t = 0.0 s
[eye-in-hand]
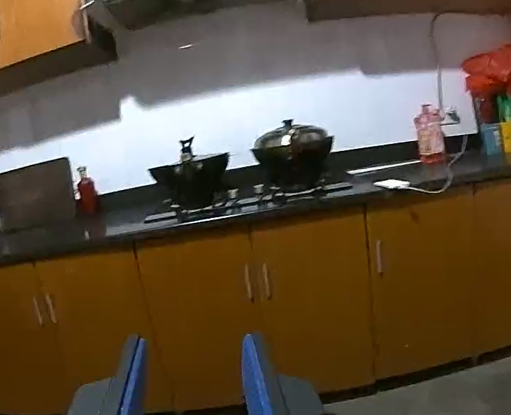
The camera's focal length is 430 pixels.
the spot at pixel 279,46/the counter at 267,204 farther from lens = spot at pixel 279,46
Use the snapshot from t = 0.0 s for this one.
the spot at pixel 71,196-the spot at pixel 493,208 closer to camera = spot at pixel 493,208
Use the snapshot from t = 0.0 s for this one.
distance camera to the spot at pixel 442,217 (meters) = 1.38
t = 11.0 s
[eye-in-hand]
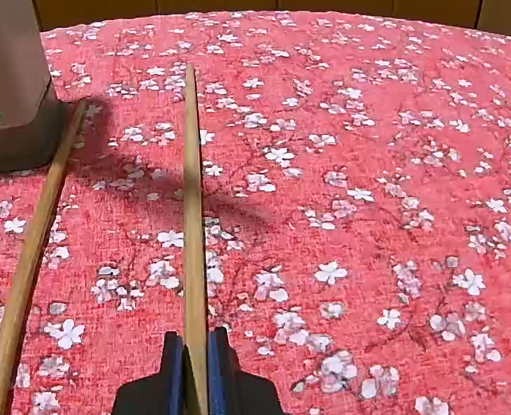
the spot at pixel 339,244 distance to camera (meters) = 0.16
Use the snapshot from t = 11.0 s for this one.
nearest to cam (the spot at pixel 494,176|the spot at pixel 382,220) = spot at pixel 382,220
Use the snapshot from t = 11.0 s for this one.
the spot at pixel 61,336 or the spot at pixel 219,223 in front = spot at pixel 61,336
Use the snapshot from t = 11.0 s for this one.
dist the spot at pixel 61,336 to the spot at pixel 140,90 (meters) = 0.15
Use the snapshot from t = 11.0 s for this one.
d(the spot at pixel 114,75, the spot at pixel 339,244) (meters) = 0.17
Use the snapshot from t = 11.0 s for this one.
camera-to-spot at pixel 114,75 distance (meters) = 0.25
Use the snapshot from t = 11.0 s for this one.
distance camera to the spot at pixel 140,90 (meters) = 0.23
